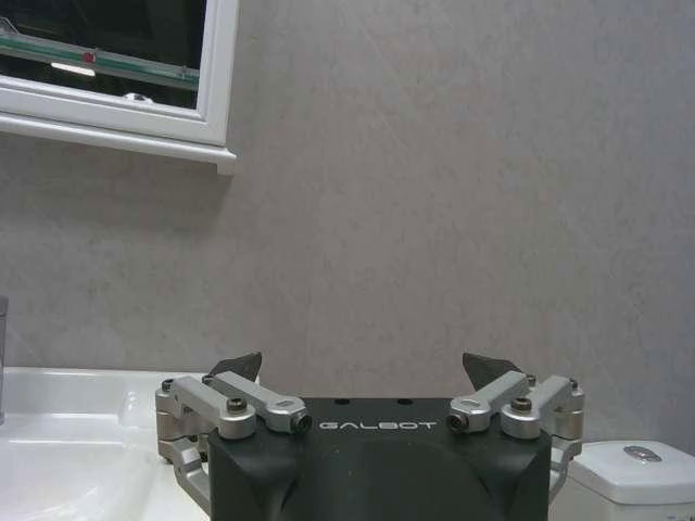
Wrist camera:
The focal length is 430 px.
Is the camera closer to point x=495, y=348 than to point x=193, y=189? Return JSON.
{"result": false}
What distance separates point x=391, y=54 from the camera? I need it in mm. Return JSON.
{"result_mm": 871}
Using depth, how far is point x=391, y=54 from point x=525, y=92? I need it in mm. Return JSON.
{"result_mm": 332}
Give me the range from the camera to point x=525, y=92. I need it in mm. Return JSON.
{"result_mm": 959}
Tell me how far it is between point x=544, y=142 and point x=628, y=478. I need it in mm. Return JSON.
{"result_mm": 732}
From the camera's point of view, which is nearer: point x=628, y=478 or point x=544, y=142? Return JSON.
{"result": "point x=628, y=478"}
